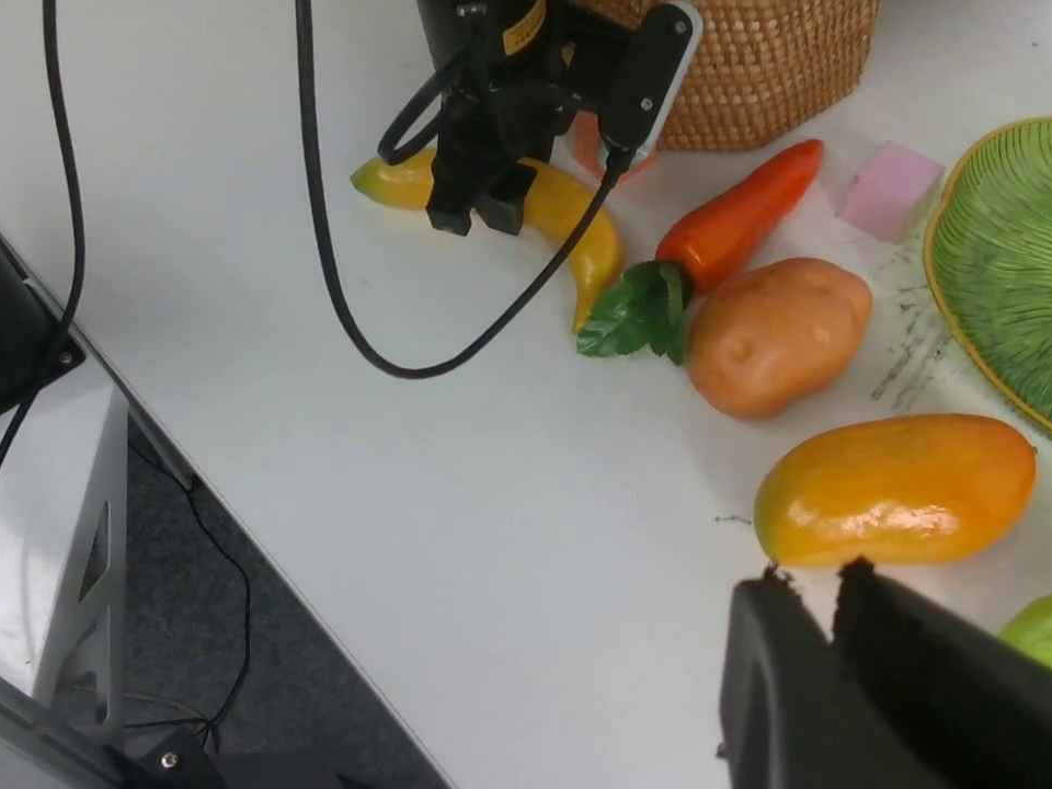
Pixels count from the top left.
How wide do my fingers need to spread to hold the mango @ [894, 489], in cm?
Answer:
To fit around the mango @ [894, 489], the fingers should spread 6.3 centimetres.
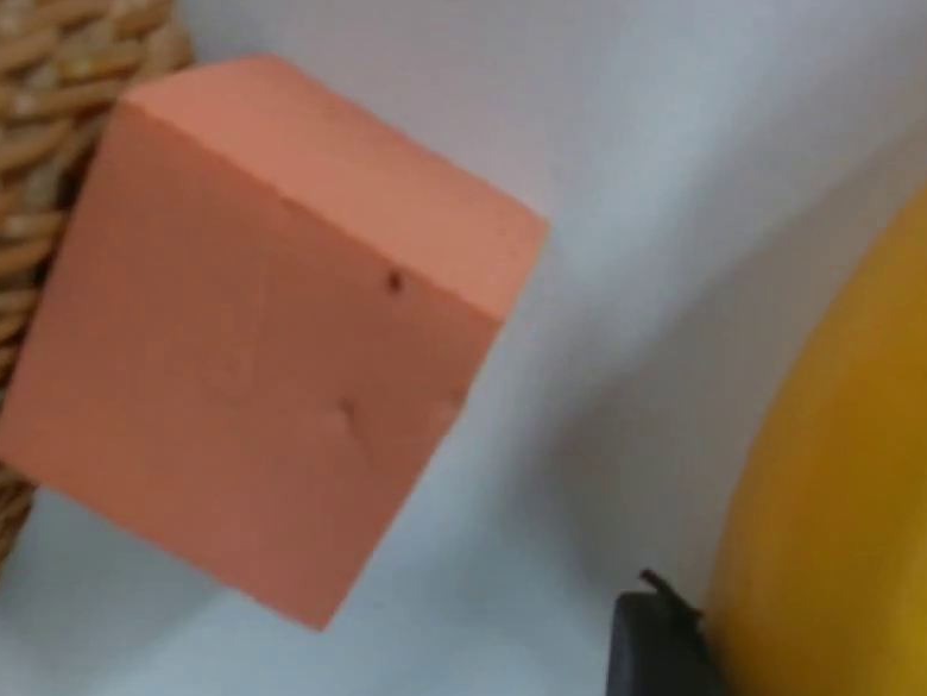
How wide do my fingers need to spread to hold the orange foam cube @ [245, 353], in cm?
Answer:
To fit around the orange foam cube @ [245, 353], the fingers should spread 3.2 centimetres.
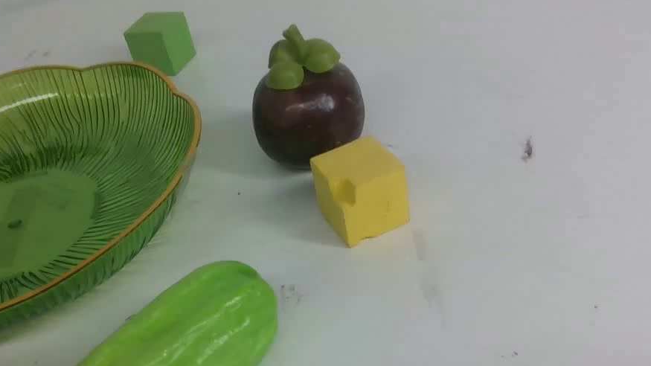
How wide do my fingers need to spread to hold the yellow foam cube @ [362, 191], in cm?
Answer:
To fit around the yellow foam cube @ [362, 191], the fingers should spread 4.7 centimetres.
